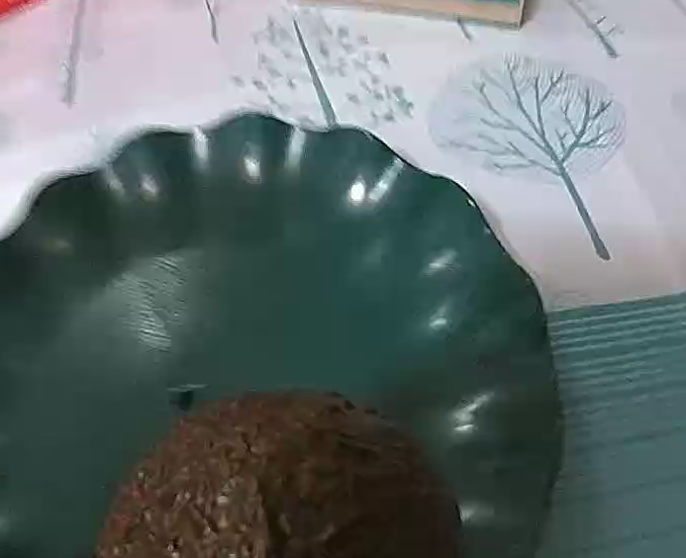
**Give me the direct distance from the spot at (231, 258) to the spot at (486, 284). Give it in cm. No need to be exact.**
10 cm

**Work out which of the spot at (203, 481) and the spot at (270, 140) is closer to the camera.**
the spot at (203, 481)

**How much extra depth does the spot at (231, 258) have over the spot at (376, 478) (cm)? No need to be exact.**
16 cm

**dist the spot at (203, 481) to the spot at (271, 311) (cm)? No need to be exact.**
15 cm

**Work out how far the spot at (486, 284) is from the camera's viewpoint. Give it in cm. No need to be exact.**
20 cm

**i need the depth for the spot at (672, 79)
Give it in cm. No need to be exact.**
29 cm

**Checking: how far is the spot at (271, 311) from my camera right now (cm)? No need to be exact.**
22 cm

